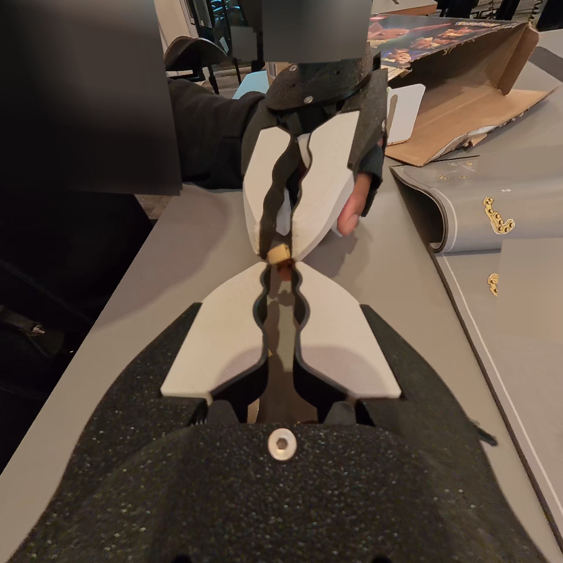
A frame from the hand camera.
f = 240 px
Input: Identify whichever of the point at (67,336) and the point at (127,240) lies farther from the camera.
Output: The point at (127,240) is deeper.
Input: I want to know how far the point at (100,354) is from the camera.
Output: It's roughly 20.1 centimeters from the lens.
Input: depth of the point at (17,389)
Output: The point at (17,389) sits about 16.6 centimeters away.
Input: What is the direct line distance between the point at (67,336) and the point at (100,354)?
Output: About 3.3 centimeters.
